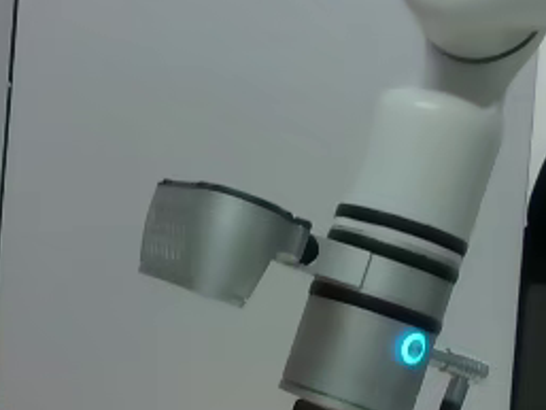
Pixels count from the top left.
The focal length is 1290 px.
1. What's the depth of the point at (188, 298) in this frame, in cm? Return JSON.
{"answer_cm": 95.3}
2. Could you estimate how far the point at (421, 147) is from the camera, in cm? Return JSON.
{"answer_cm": 55.1}
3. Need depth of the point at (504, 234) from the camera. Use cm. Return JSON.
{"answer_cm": 90.6}
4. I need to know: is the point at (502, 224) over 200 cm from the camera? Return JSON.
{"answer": false}
